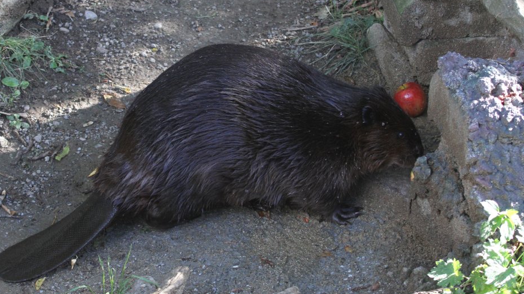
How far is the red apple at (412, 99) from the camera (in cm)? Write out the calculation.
Edges: (411, 81), (411, 117)
Real size ~ 21.1 cm
Size in pixels = 117 - 81 = 36 px
Focal length ~ 600 px
Depth = focal length * real size / size in pixels = 600 * 21.1 / 36 = 351.7 cm
